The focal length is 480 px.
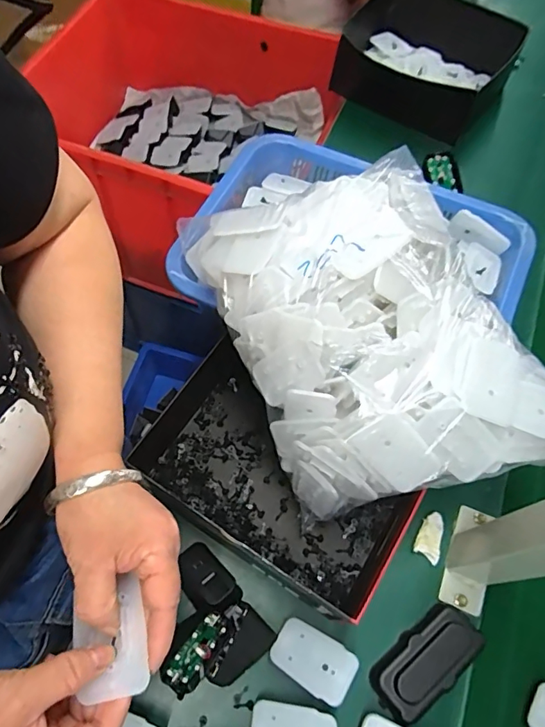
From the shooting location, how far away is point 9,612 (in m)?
0.314

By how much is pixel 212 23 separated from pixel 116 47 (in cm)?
26.7

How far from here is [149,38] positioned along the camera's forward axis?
111.3cm

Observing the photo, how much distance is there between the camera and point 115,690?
0.252m

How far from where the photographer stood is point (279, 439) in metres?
0.452

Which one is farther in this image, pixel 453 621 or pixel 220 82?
pixel 220 82

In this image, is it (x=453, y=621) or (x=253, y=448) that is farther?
(x=253, y=448)

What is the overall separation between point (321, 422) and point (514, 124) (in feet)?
2.234

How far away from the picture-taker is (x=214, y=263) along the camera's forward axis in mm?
459

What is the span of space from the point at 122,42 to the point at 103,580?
4.105ft

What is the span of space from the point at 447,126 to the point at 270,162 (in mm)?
305

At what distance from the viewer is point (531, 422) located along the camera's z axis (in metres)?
0.393

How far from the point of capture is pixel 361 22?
33.76 inches

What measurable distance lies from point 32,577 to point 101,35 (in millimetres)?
1233

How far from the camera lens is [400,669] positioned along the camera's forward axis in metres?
0.414

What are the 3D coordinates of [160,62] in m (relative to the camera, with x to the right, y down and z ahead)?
(-0.264, -0.688, 1.144)

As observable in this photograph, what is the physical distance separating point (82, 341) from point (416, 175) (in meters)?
0.380

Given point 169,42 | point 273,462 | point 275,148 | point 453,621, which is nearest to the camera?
point 453,621

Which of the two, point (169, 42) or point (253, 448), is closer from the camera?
point (253, 448)

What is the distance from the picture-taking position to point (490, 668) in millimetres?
533

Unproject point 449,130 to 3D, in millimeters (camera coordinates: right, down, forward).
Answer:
(255, -339, 761)

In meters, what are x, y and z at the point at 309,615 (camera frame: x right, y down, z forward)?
(0.034, 0.245, 0.451)

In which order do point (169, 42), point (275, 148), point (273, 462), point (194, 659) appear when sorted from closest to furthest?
point (194, 659), point (273, 462), point (275, 148), point (169, 42)
